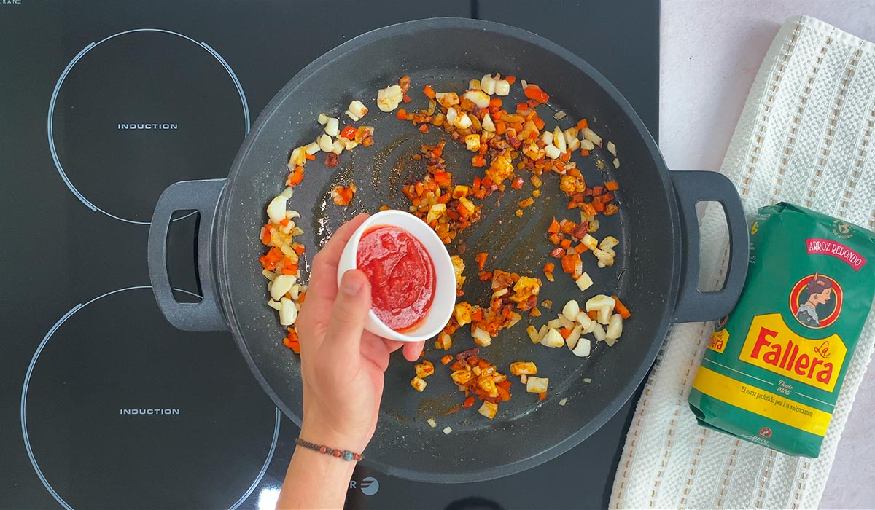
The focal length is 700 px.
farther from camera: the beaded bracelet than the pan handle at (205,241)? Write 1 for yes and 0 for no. 0
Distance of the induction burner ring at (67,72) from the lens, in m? 0.551
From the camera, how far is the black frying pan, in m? 0.587
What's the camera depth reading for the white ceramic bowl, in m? 0.513
